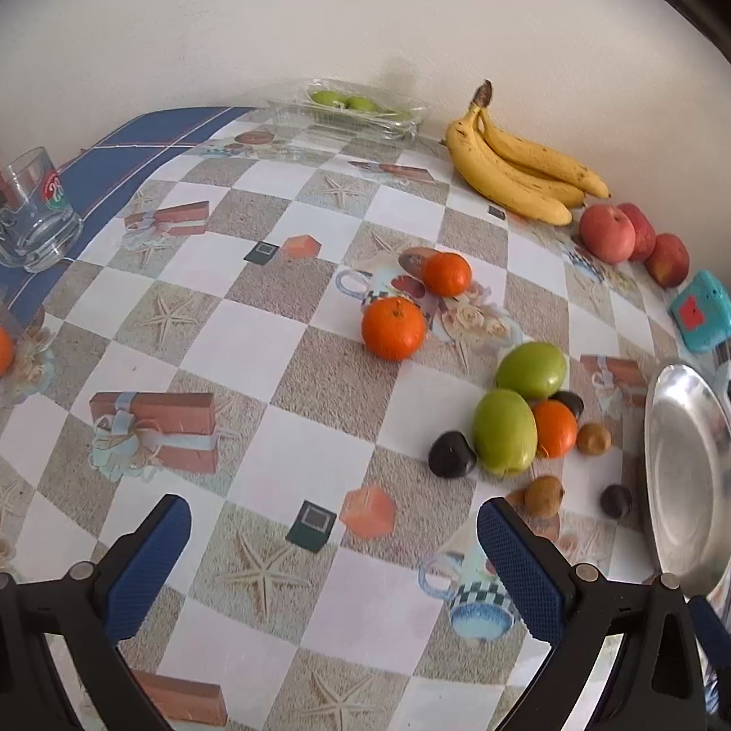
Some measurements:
**Which way would a fan aimed from the small brown fruit at (x=595, y=437) at the orange at (x=395, y=326) push the air, left or right as seen by the camera?**
Left.

**Suppose another picture is butted against this photo's left edge. Is the small brown fruit at (x=595, y=437) nearer that shared border than the opposite edge?**
No.

